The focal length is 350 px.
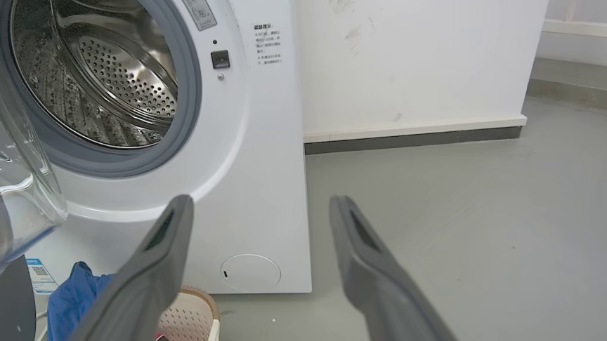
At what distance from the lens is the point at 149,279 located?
7.6cm

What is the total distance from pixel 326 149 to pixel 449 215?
432mm

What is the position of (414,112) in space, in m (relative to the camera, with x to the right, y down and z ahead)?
(0.335, -0.177, 1.126)

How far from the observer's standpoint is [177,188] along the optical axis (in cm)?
54.8

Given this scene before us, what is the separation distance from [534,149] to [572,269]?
19.47 inches

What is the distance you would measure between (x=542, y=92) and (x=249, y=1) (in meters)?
1.476

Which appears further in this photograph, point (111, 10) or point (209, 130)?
point (111, 10)

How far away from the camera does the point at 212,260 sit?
622 millimetres

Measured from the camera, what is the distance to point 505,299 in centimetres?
69.7

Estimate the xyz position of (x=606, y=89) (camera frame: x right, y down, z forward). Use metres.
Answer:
(1.112, -0.298, 1.407)

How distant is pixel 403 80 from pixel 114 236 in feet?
2.898

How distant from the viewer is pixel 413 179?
3.421ft

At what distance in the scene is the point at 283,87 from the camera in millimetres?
451

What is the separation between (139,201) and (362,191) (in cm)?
62.9

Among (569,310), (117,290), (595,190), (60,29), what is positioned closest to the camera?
(117,290)

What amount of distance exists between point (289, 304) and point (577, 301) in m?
0.537

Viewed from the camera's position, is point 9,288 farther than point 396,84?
No

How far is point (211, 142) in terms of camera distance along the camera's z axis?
1.675ft

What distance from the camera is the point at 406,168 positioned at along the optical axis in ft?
3.594

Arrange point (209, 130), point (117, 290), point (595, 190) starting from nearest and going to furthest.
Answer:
point (117, 290) < point (209, 130) < point (595, 190)

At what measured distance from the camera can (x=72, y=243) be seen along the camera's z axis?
591 mm

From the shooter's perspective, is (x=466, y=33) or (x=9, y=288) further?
(x=466, y=33)

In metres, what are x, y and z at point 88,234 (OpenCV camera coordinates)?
(-0.391, 0.116, 0.579)
